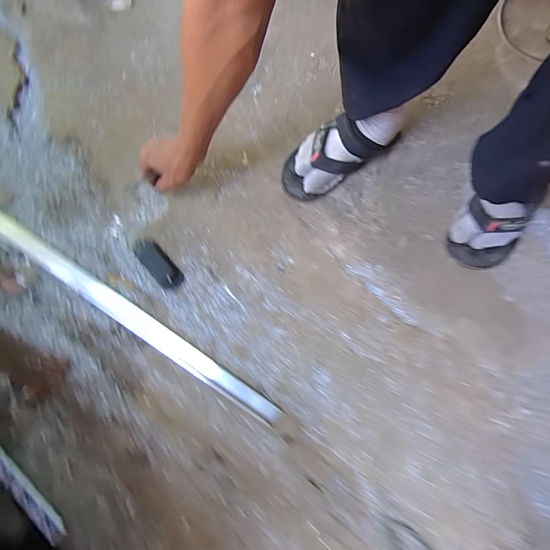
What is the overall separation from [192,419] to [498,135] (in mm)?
618

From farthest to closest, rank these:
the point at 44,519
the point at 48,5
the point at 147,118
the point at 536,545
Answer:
the point at 48,5 > the point at 147,118 > the point at 536,545 > the point at 44,519

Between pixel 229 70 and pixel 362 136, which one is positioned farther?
pixel 362 136

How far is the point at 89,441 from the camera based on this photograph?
491 millimetres

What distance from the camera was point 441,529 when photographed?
481 millimetres

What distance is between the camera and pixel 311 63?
2.478ft

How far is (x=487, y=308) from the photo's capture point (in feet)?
1.954

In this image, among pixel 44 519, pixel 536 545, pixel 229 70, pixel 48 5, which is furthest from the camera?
pixel 48 5

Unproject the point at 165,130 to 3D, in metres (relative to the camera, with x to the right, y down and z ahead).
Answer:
(-0.229, -0.303, 0.724)

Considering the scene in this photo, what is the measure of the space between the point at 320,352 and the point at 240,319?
5.60 inches

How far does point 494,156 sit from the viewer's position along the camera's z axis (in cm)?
50.8

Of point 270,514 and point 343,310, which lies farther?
point 343,310

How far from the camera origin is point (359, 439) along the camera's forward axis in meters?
0.522

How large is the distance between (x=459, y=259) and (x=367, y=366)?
0.260 meters

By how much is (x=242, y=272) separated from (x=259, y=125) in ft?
1.071

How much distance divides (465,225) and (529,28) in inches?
21.63

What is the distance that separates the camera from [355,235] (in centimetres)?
64.4

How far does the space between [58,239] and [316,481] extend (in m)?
0.566

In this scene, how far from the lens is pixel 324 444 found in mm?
518

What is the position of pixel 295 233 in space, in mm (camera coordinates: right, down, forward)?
(38, -76, 637)

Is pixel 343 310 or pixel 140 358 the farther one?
pixel 343 310

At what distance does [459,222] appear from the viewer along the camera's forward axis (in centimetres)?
62.7

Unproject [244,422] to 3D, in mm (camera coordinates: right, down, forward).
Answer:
(-45, 220, 518)
